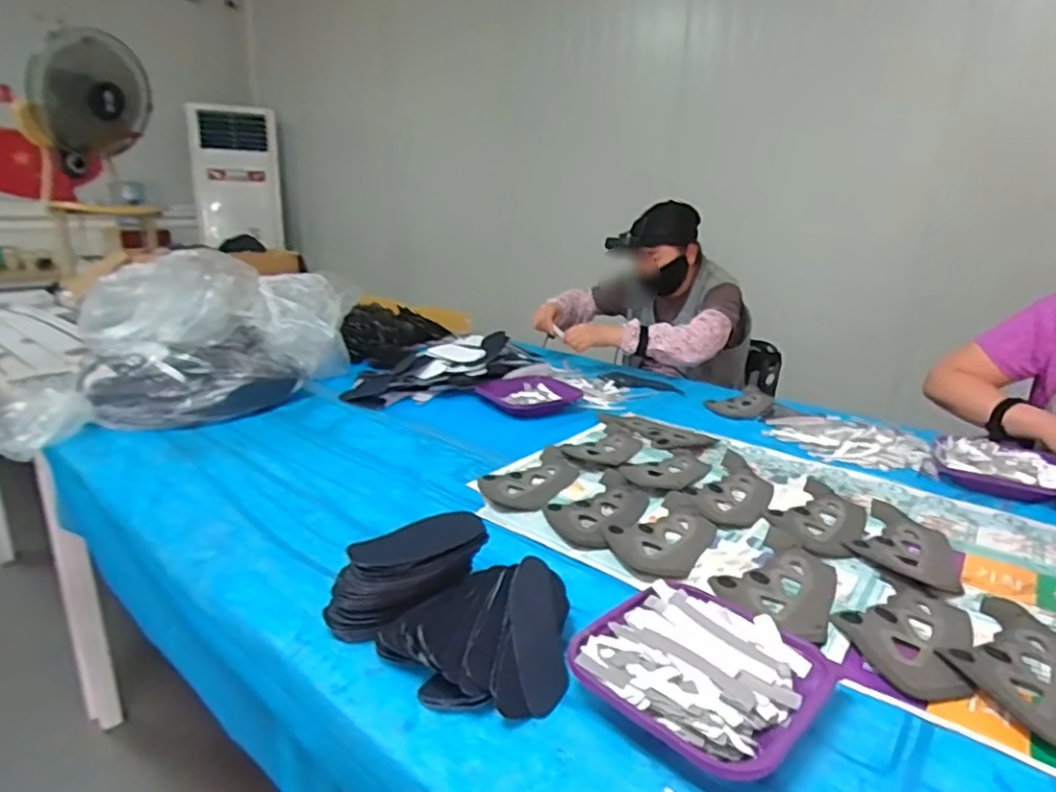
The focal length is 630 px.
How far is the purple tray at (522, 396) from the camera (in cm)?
129.3
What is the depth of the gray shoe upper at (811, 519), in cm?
83.7
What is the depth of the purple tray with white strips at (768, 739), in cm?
52.6
